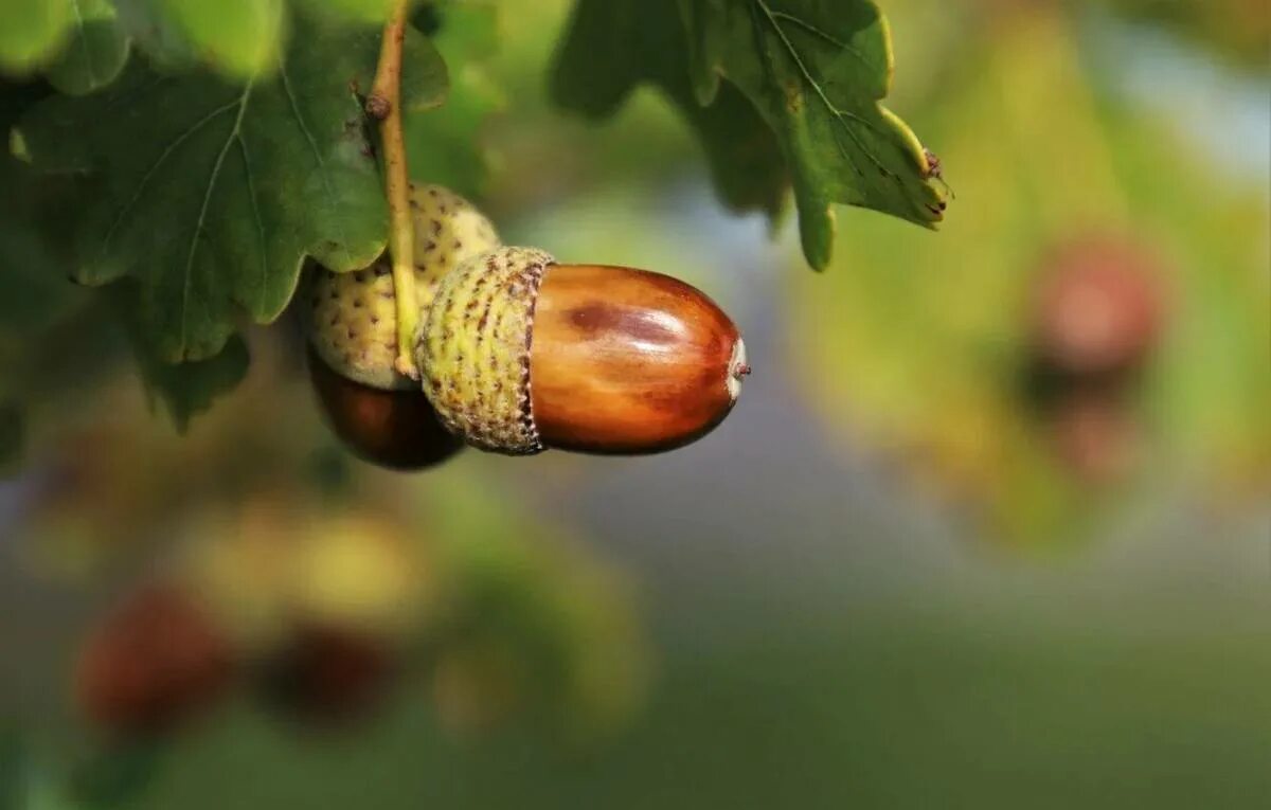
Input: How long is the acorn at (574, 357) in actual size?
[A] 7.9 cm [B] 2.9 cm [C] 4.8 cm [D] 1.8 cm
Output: [B]
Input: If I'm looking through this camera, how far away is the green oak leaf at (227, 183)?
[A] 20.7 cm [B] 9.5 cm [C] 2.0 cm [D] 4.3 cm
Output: [A]
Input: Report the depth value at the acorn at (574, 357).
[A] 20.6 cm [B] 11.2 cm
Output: [A]
